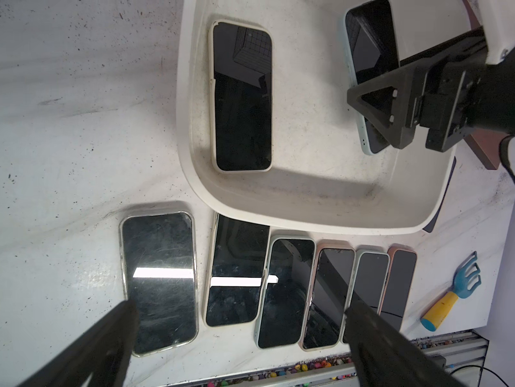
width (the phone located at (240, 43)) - 2.9 inches
